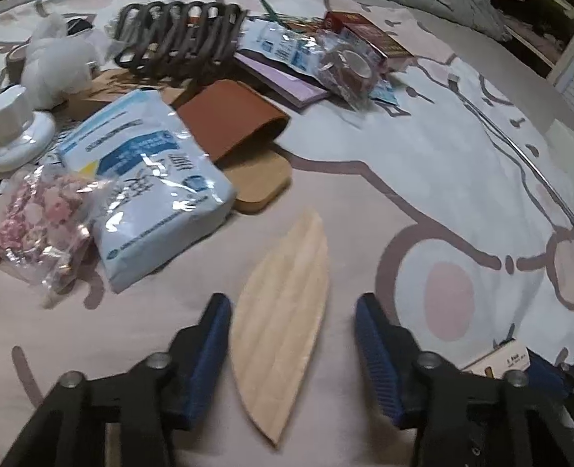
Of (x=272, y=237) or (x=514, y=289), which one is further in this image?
(x=514, y=289)

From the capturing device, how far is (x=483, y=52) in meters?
0.628

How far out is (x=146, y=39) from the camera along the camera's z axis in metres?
0.154

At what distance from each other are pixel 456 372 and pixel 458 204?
15.6 centimetres

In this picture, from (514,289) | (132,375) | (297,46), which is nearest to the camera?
(132,375)

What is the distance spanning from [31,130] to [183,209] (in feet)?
0.357

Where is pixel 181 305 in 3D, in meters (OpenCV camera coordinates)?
(-0.041, 0.028, 0.114)

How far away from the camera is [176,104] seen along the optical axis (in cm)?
15.8

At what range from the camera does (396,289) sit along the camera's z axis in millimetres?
142

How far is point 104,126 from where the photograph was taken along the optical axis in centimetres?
13.1

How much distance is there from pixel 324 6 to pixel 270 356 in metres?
0.487

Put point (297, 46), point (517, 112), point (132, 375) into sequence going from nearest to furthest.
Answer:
point (132, 375)
point (297, 46)
point (517, 112)

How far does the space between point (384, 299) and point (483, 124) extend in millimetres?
289

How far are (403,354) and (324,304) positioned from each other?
0.136 ft

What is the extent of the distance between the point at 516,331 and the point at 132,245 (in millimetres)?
214

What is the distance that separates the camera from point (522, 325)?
0.150m

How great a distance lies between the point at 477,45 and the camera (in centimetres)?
66.4

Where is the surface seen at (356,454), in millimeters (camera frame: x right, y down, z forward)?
(26, 84, 94)

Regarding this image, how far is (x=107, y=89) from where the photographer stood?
155 mm

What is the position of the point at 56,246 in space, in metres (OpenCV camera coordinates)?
(-0.095, 0.006, 0.102)

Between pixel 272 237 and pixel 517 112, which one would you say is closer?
pixel 272 237

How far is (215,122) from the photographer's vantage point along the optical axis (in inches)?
5.78

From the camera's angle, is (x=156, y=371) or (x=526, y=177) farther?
(x=526, y=177)
